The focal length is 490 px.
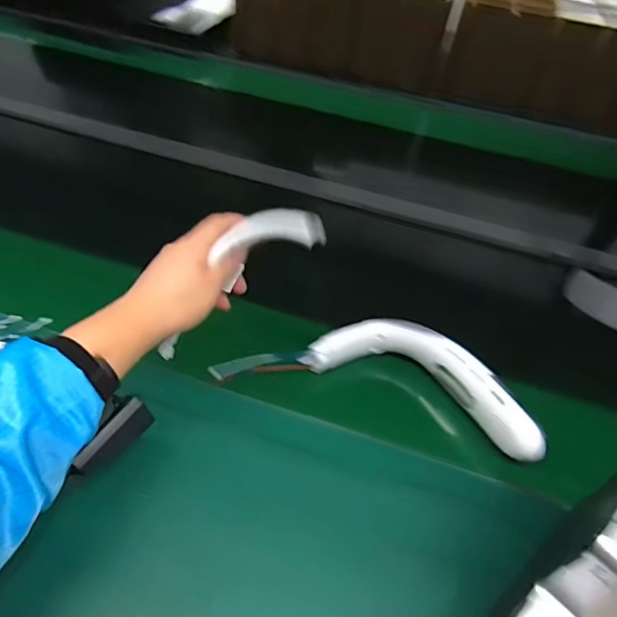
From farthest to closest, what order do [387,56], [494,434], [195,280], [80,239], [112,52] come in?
[112,52], [387,56], [80,239], [494,434], [195,280]

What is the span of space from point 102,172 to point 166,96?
1.661 feet

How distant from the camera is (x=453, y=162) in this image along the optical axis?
49.29 inches

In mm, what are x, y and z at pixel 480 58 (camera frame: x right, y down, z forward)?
(371, -541, 1116)

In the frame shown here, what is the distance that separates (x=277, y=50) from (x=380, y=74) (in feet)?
0.804

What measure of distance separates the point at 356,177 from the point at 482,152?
1.016 feet

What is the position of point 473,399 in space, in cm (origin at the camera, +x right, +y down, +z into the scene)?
(16.5, 9.2, 49.6)

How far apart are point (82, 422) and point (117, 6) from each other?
4.106 feet

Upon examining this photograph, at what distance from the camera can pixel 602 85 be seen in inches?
41.60

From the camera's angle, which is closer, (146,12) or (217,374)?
(217,374)

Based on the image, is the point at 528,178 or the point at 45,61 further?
the point at 45,61

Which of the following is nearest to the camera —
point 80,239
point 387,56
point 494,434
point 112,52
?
point 494,434

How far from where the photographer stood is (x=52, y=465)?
30.6cm

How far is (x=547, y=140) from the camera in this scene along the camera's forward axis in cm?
115.4

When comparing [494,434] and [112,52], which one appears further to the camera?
[112,52]

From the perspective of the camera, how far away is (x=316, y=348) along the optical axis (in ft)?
1.703

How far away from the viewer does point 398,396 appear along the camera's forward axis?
1.918 ft

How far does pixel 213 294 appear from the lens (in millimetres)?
412

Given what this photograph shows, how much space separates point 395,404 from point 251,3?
3.220 ft

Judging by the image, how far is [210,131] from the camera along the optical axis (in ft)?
4.672

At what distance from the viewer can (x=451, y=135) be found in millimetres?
1227

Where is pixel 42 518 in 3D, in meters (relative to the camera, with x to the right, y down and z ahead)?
(-0.205, 0.162, 0.364)

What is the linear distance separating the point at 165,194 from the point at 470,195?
2.442ft
